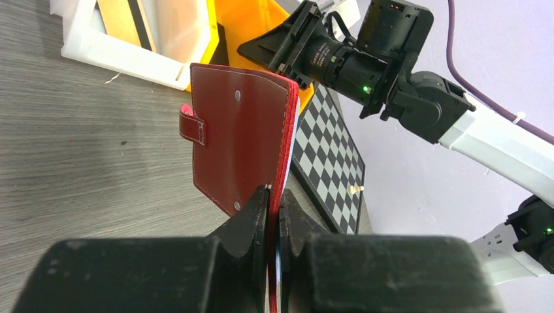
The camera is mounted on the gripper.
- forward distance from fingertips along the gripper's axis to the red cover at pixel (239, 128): 2.9 cm
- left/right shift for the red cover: left: 1.7 cm
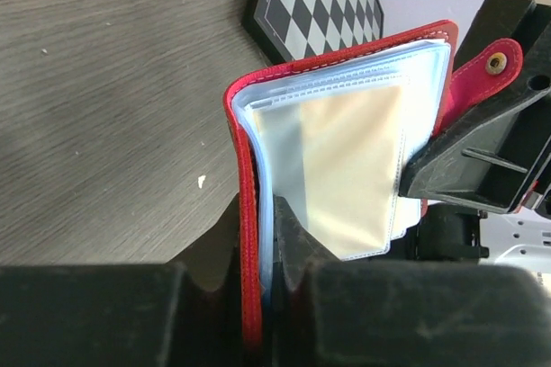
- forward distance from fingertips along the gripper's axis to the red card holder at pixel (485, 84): 5.0 cm
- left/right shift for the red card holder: right: 10.0 cm
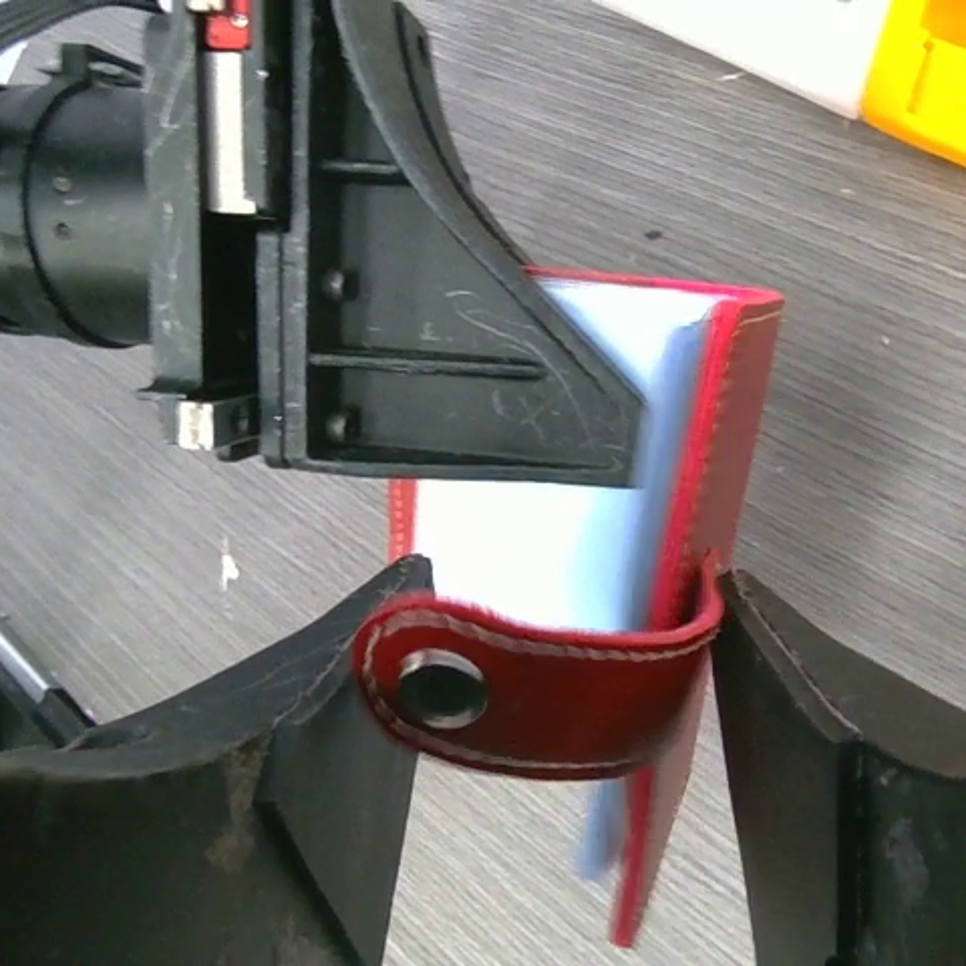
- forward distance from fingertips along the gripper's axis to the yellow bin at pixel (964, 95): 15.5 cm
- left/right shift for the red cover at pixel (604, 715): right: 0.5 cm
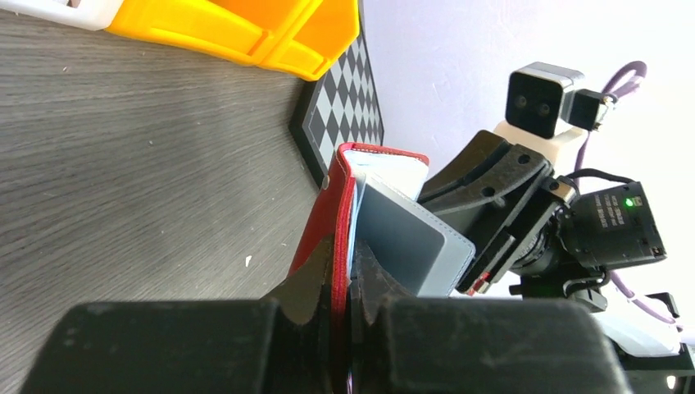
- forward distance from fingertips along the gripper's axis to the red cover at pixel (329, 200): 1.1 cm
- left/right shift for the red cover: left: 0.4 cm
